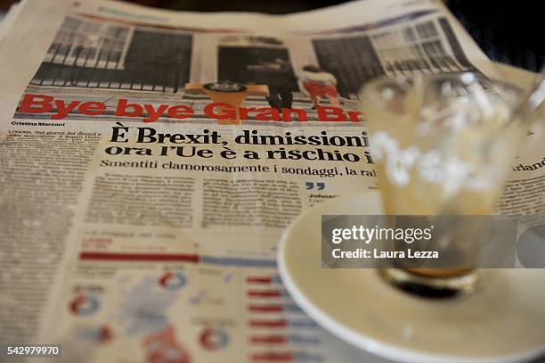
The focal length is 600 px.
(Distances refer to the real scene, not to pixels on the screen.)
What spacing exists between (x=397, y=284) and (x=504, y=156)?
0.27ft

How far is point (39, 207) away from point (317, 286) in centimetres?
18

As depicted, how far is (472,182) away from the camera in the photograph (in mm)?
279

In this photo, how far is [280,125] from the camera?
1.59ft

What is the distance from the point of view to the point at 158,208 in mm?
370

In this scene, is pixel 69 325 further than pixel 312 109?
No

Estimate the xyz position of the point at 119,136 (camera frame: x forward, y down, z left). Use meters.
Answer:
(0.45, -0.03, 0.12)

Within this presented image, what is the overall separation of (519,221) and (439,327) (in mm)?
132

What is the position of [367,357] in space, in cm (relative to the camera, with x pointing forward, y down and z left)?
(28, 8, -4)

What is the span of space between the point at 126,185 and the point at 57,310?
0.11 m

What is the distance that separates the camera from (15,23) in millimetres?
600

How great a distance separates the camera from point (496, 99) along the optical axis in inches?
12.9

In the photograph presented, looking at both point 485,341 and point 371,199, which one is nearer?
point 485,341

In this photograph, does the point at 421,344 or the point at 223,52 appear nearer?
the point at 421,344

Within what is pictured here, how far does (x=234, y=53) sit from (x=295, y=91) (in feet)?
0.33

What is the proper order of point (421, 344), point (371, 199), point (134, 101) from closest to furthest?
point (421, 344) < point (371, 199) < point (134, 101)

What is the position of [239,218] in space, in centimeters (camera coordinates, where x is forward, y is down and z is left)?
(37, 2, 2)

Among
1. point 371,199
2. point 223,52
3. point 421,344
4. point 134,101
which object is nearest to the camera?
point 421,344

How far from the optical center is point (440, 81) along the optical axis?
13.2 inches

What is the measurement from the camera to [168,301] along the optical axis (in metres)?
0.30

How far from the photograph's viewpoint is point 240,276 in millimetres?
324

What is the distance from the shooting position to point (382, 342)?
26 centimetres

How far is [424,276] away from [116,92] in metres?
0.33
